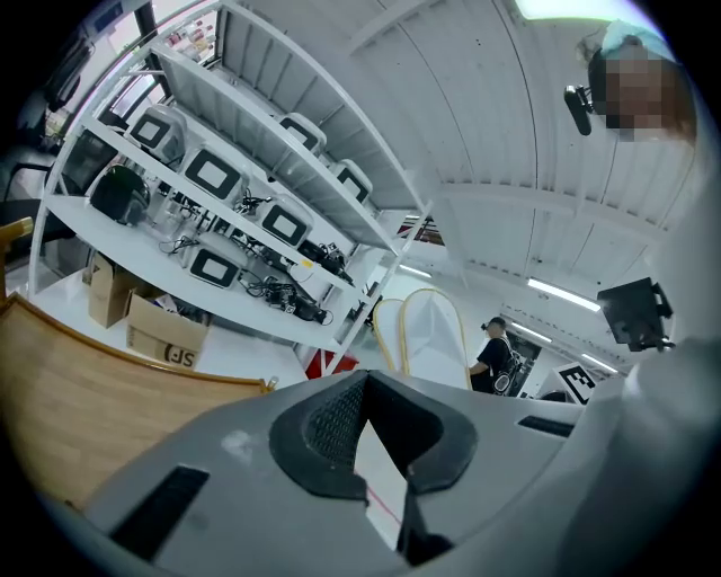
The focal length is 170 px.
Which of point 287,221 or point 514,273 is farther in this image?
point 514,273

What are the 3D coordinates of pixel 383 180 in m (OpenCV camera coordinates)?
(0.147, -0.830, 1.186)

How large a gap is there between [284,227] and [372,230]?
1.853ft

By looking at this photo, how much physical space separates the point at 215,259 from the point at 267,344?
931 millimetres

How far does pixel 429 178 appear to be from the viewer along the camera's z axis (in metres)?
1.86

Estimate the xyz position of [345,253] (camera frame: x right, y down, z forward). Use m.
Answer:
(-0.188, -0.349, 1.649)

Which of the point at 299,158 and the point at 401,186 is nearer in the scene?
the point at 299,158

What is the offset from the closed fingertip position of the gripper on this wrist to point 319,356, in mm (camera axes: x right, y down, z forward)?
(-401, 543, 1294)

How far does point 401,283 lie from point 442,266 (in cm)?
141.5

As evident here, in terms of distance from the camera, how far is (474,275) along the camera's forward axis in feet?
11.36

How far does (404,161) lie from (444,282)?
3693 mm

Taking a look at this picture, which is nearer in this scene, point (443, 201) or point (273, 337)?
point (273, 337)

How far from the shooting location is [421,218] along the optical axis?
1277 mm

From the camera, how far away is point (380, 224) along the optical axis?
1.66 metres

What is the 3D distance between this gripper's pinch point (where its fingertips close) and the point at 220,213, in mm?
790

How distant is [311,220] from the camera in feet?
3.14

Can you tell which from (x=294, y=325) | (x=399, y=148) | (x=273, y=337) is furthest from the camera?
(x=399, y=148)

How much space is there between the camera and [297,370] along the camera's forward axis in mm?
1317

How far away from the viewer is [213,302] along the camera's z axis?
64.7cm

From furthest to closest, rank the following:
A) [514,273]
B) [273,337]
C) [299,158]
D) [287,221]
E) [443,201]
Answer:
[514,273] > [443,201] > [273,337] > [287,221] > [299,158]

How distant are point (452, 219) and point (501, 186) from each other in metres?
1.06

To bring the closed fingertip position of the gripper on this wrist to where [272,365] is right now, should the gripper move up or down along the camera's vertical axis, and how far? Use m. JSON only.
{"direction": "down", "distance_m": 0.545}

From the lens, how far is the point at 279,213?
82.4cm

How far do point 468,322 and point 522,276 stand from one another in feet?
5.80

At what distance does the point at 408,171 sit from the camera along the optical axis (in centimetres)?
178.4

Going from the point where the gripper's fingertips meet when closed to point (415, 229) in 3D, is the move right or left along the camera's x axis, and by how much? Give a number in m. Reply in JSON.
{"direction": "right", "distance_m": 0.388}

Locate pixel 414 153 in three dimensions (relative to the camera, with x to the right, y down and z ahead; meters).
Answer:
(0.559, -1.523, 1.597)
